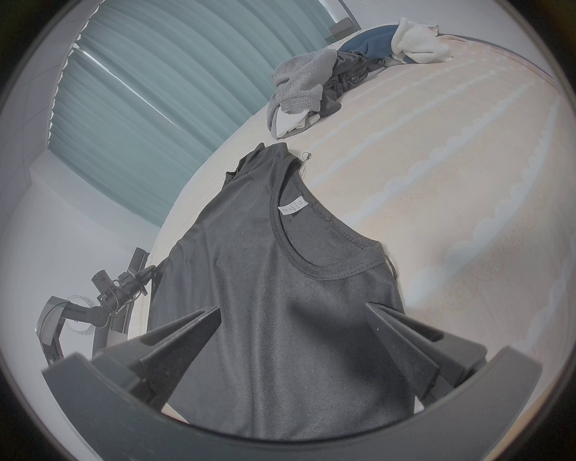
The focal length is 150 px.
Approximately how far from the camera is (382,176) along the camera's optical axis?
0.132 meters

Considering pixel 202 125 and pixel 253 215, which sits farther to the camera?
pixel 202 125

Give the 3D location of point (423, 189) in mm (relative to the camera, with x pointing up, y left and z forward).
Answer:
(34, -113, 102)

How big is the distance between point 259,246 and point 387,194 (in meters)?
0.147

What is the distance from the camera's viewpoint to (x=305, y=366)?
3.61 inches

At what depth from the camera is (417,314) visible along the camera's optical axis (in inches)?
2.79

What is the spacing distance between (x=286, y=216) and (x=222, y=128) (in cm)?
156.2

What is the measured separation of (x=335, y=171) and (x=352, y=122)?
0.361 ft

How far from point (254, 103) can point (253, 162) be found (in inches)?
50.97

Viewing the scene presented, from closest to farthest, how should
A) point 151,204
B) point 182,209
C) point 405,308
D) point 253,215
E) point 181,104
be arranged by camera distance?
1. point 405,308
2. point 253,215
3. point 182,209
4. point 181,104
5. point 151,204

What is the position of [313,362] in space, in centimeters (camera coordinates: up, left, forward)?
(-9.6, -1.9, 9.1)

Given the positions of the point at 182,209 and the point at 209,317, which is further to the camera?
the point at 182,209

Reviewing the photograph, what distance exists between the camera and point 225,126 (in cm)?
124.8

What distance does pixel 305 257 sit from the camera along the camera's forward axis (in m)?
0.142

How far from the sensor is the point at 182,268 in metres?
0.306

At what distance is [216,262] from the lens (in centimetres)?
22.6

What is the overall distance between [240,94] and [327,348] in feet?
5.357

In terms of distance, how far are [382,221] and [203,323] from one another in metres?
0.143

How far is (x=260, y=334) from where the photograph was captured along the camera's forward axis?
0.415 ft

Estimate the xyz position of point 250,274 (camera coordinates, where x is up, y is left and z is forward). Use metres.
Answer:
(-0.051, 0.042, 0.172)

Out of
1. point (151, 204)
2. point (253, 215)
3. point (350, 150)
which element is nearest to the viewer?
point (350, 150)

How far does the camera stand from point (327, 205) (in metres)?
0.159

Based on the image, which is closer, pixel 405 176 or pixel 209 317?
pixel 209 317
